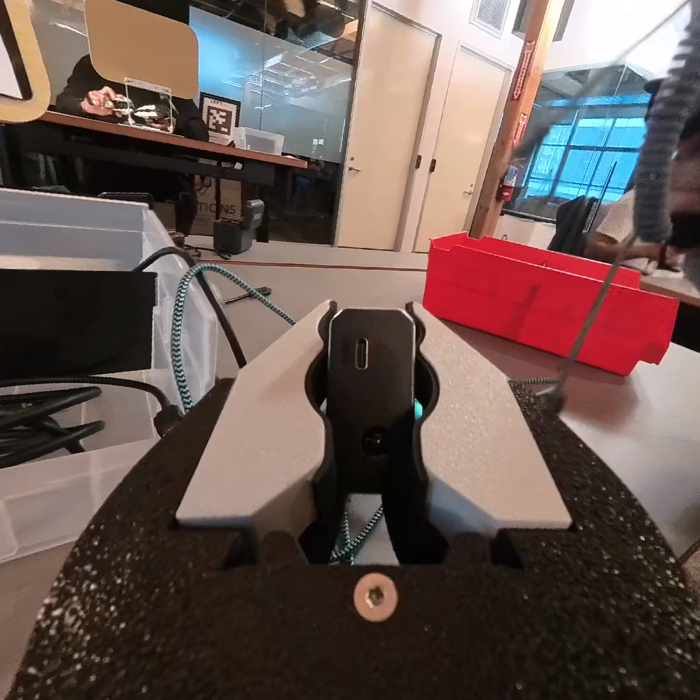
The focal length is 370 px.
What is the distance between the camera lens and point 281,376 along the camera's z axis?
96 mm

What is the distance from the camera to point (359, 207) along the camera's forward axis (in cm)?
443.6

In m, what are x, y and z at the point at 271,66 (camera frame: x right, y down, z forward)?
(-0.717, -2.627, 3.407)

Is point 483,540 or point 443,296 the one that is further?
point 443,296

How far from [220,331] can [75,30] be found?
391.0 cm

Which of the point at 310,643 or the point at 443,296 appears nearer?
the point at 310,643

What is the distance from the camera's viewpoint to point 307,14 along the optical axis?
3365mm

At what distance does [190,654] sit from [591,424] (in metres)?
0.356

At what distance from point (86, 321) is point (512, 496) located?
27.0cm

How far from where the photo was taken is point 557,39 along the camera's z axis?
13.494 feet

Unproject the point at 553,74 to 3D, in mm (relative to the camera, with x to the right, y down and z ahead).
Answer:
(2627, -3537, 4487)

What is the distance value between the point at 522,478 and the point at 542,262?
0.622 meters

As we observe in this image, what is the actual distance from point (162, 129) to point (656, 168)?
72.12 inches

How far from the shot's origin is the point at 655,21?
137.50 inches

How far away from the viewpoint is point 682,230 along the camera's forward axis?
0.763 ft

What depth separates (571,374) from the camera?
1.326 feet

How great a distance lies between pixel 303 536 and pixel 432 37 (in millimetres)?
5218

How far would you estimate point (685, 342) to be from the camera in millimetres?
1609

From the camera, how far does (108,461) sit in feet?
0.468

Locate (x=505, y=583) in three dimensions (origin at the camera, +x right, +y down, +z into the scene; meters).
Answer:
(0.022, 0.033, 0.051)
